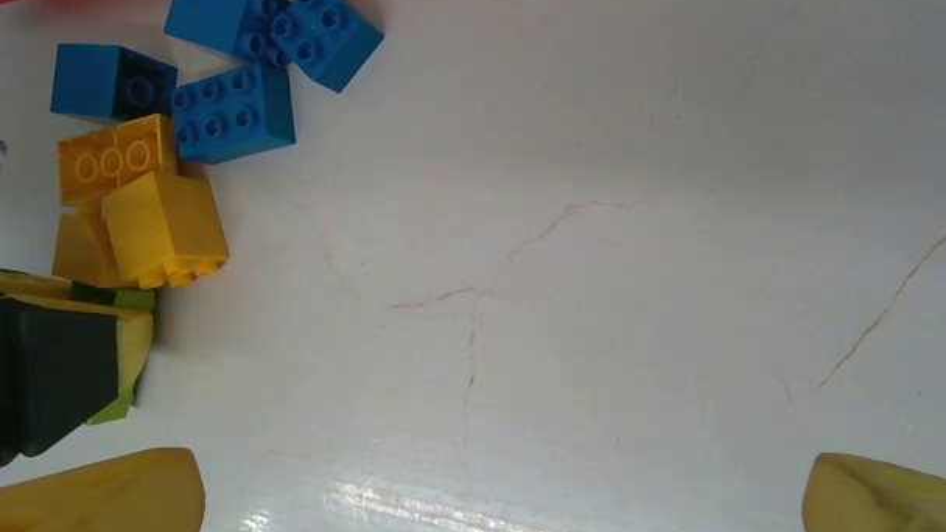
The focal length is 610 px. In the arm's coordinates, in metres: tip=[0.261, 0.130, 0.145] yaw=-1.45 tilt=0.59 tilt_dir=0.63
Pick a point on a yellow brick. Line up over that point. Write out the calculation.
Yellow brick: pixel (164, 224)
Where the gripper would land: (617, 372)
Gap right in the image ≈ -0.182 m
Gap up in the image ≈ 0.056 m
Image right, in the arm's axes = (cos(yaw), sin(yaw)) = (cos(-1.45), sin(-1.45)) = (0.121, -0.993)
Image up, in the arm's axes = (-sin(yaw), cos(yaw)) = (0.993, 0.121)
Move = gap right × image right + gap up × image up = -0.182 × (0.121, -0.993) + 0.056 × (0.993, 0.121) = (0.034, 0.188) m
Target = tip + move = (0.261, 0.130) + (0.034, 0.188) = (0.295, 0.318) m
Length of the move = √(0.034² + 0.188²) = 0.191 m
Already lined up (within 0.02 m)? 0.191 ≥ 0.02, so no
